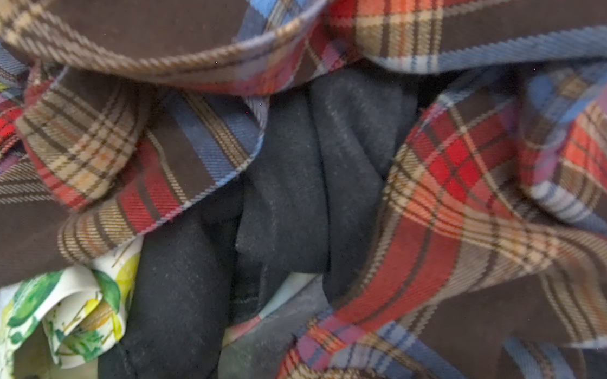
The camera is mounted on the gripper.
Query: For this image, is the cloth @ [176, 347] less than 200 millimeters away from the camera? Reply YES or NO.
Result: YES
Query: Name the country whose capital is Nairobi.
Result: Nairobi is the capital of Kenya.
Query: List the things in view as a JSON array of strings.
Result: ["plaid cloth", "dark cloth", "white item with green and yellow print"]
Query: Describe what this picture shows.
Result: A close-up of a rumpled pile of fabric, with brown, red, blue and tan plaid cloth around a dark, nearly black cloth and a white piece with a green and yellow print at the lower left.
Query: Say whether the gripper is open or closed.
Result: Can't tell; no gripper is visible.
